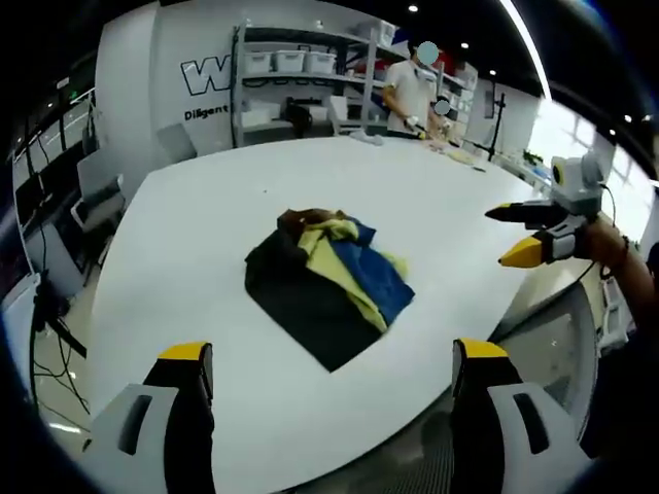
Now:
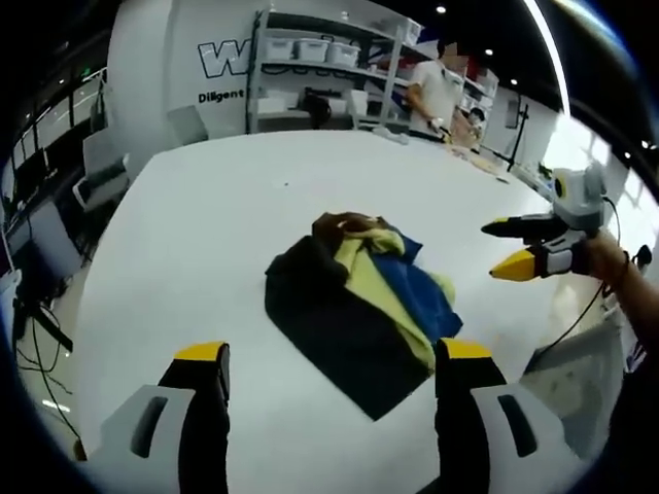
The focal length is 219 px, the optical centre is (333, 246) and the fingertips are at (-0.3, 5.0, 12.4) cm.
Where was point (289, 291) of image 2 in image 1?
[265, 273]
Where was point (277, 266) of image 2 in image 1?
[254, 254]
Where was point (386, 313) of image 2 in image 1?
[340, 285]
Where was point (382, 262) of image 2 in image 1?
[339, 246]
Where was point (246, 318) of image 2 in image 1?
[229, 300]
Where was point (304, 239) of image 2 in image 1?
[274, 232]
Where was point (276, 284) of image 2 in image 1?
[253, 269]
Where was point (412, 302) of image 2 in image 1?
[361, 275]
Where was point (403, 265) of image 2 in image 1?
[358, 247]
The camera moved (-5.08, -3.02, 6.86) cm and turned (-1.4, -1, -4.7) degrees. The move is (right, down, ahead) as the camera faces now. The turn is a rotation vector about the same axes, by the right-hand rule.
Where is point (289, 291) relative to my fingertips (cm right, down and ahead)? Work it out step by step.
Same point in image 1: (265, 273)
Lens distortion: small
With the camera's turn undone = (265, 273) rotated by (1.4, 1, 4.7) degrees = (268, 262)
Disparity in y = 262 - 291 = -29 px
Pixels from centre = 262 - 246 = 16 px
Depth = (focal length * move down - pixels from centre * move ahead) / disparity = (219 * (-3.02) - 16 * 6.86) / (-29) = (-661.38 - 109.76) / (-29) = -771.14 / (-29) = 26.6 cm
Right of the camera ~ -5.5 cm
Down from the camera ~ 5.6 cm
Offset = (right, down, depth) - fingertips = (-5.5, 5.6, 26.6) - (-0.3, 5.0, 12.4) = (-5.2, 0.6, 14.2) cm
Is that point where the fingertips would close? no
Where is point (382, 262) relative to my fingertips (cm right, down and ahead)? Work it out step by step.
Same point in image 1: (339, 246)
Lens distortion: small
With the camera's turn undone = (339, 246) rotated by (1.4, 1, 4.7) degrees = (343, 241)
Disparity in x = 343 - 382 = -39 px
Pixels from centre = 343 - 333 = 10 px
Depth = (focal length * move right - pixels from centre * move ahead) / disparity = (219 * (-5.08) - 10 * 6.86) / (-39) = (-1112.52 - 68.6) / (-39) = -1181.12 / (-39) = 30.3 cm
Right of the camera = (x - centre x) * depth / focal length = (382 - 333) * 30.3 / 219 = 6.8 cm
Down from the camera = (y - centre y) * depth / focal length = (262 - 246) * 30.3 / 219 = 2.2 cm
Offset = (right, down, depth) - fingertips = (6.8, 2.2, 30.3) - (-0.3, 5.0, 12.4) = (7.1, -2.8, 17.9) cm
Is that point where the fingertips would close? no
